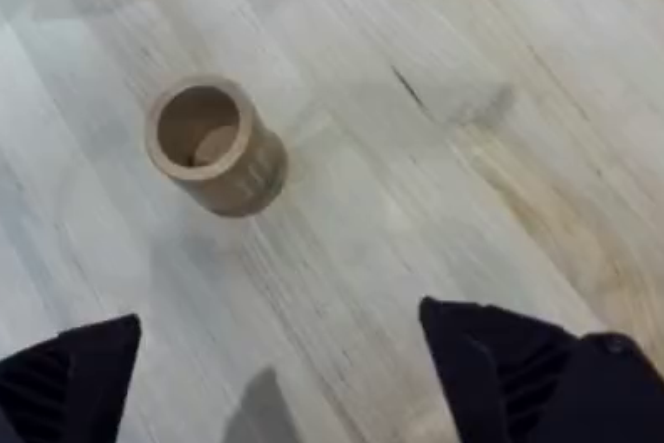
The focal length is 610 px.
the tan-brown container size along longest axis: 0.082 m
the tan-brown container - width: 0.054 m
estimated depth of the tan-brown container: 0.347 m
